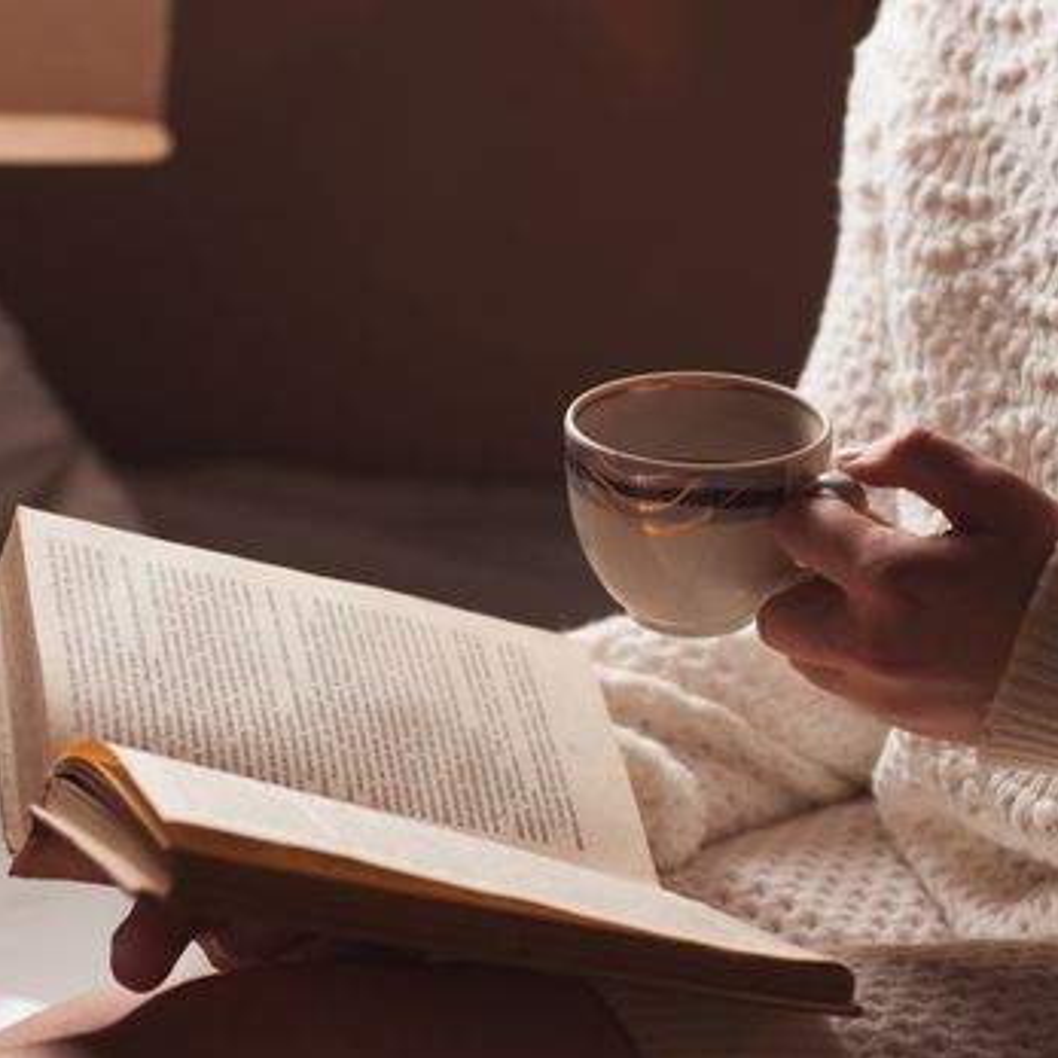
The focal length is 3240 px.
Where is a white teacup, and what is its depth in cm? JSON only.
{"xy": [693, 492], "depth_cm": 86.4}
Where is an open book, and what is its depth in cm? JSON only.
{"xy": [333, 766], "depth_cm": 90.0}
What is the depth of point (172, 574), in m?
0.95
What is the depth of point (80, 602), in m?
0.91
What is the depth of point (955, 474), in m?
0.87
